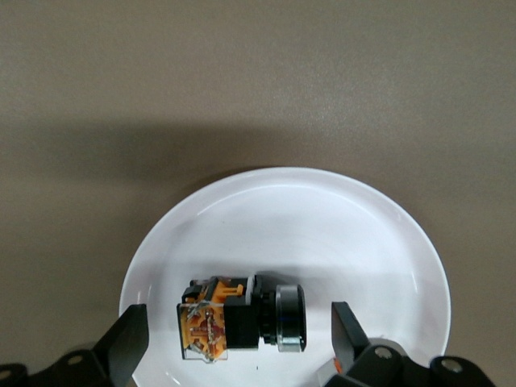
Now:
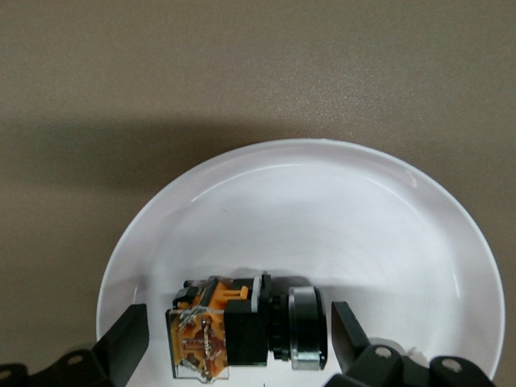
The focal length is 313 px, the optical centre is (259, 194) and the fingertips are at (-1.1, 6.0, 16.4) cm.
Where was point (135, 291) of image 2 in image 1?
[150, 288]
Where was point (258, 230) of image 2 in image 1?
[251, 238]
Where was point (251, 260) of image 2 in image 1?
[245, 262]
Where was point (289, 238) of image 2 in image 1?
[277, 243]
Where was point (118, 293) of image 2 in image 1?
[136, 289]
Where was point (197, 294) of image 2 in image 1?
[201, 291]
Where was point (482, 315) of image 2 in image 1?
[435, 307]
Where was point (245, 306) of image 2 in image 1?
[240, 301]
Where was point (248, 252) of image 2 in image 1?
[243, 255]
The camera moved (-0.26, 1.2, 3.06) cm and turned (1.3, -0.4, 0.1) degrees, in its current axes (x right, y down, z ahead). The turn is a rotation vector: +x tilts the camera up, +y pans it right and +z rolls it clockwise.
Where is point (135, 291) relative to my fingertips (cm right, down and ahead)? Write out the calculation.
In image 1: (150, 288)
Lens distortion: small
Corrected for the turn = (150, 288) rotated by (-1.3, 0.4, -0.1) degrees = (152, 296)
Shift in x = 152 − 135 = 17 px
Pixels from centre = 152 − 259 = -107 px
Depth = (focal length × move right − pixels from centre × move ahead) ÷ shift = (313 × (-0.26) − (-107) × 3.06) ÷ 17 = (-81.38 − (-327.42)) ÷ 17 = 246.04 ÷ 17 = 14.5 cm
Right of the camera = (x − centre x) × depth ÷ focal length = (135 − 259) × 14.5 ÷ 313 = -5.7 cm
Down from the camera = (y − centre y) × depth ÷ focal length = (291 − 194) × 14.5 ÷ 313 = 4.5 cm
Offset = (right, down, depth) − fingertips = (-5.7, 4.5, 14.5) − (-1.1, 6.0, 16.4) = (-4.6, -1.5, -1.9) cm
Would the fingertips close on that exact spot? maybe
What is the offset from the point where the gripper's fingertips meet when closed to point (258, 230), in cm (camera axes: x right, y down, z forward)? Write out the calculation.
In image 1: (251, 238)
Lens distortion: small
Corrected for the turn = (251, 238) rotated by (-1.3, 0.4, -0.1) degrees = (253, 245)
Shift in y = 245 − 230 = 15 px
Pixels from centre = 245 − 194 = 51 px
Depth = (focal length × move down − pixels from centre × move ahead) ÷ shift = (313 × 1.2 − 51 × 3.06) ÷ 15 = (375.6 − 156.06) ÷ 15 = 219.54 ÷ 15 = 14.6 cm
Right of the camera = (x − centre x) × depth ÷ focal length = (258 − 259) × 14.6 ÷ 313 = 0.0 cm
Down from the camera = (y − centre y) × depth ÷ focal length = (230 − 194) × 14.6 ÷ 313 = 1.7 cm
Offset = (right, down, depth) − fingertips = (0.0, 1.7, 14.6) − (-1.1, 6.0, 16.4) = (1.1, -4.3, -1.8) cm
Would the fingertips close on that exact spot? no
